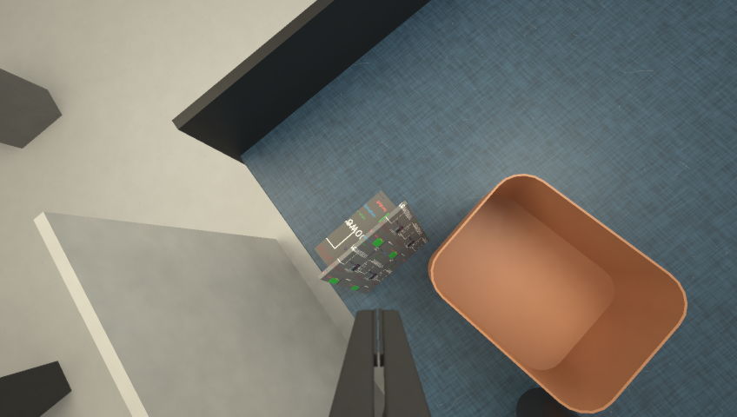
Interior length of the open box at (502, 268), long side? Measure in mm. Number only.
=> 258
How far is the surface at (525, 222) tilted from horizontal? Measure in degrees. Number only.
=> 0
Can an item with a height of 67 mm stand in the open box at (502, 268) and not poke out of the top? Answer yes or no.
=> yes
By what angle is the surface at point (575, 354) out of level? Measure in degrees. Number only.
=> 90
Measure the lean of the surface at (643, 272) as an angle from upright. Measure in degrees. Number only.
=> 0
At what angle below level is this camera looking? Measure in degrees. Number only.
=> 78
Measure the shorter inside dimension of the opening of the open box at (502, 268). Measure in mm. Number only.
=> 201
